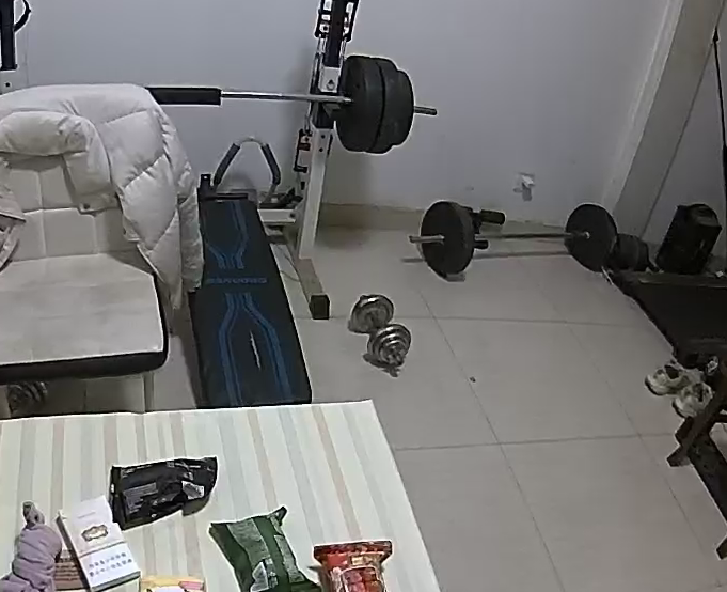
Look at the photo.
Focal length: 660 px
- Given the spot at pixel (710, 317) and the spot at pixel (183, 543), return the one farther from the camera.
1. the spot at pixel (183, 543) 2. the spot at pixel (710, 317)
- 2
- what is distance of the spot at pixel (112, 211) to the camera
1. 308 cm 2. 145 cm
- 2
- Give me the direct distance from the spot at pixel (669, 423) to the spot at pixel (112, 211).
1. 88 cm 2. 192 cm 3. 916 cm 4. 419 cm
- 2
